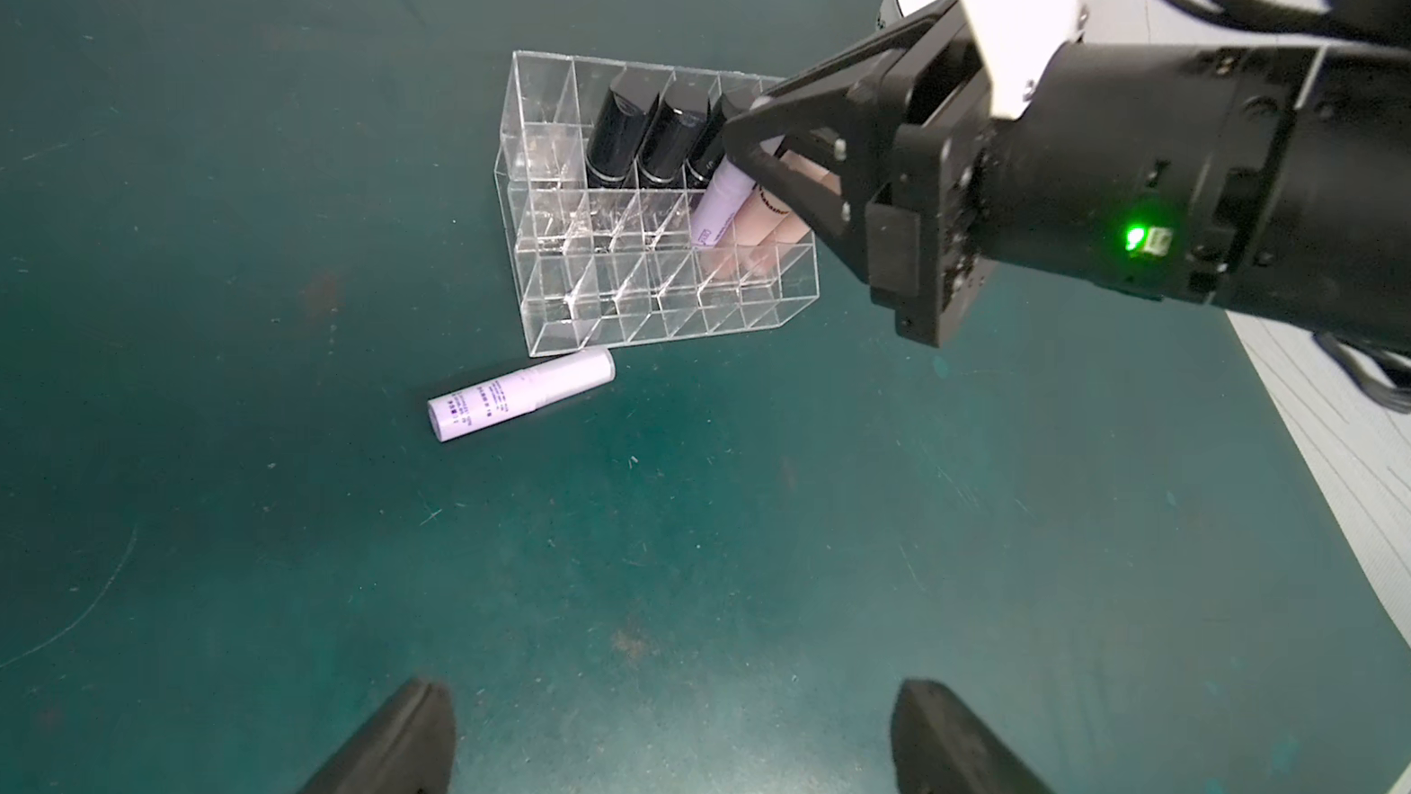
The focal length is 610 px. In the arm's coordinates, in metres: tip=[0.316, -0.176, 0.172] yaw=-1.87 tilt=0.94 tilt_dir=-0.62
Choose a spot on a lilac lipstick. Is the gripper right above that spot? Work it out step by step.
Lilac lipstick: pixel (721, 211)
Where the gripper would land: (510, 675)
Gap right in the image ≈ 0.056 m
Gap up in the image ≈ 0.163 m
Image right, in the arm's axes = (cos(yaw), sin(yaw)) = (cos(-1.87), sin(-1.87)) = (-0.295, -0.956)
Image up, in the arm's axes = (-sin(yaw), cos(yaw)) = (0.956, -0.295)
Move = gap right · image right + gap up · image up = 0.056 · (-0.295, -0.956) + 0.163 · (0.956, -0.295) = (0.139, -0.102) m
Target = tip + move = (0.316, -0.176) + (0.139, -0.102) = (0.455, -0.278) m
Distance to move = √(0.139² + (-0.102)²) = 0.172 m
Lined up (within 0.02 m)? 0.172 ≥ 0.02, so no
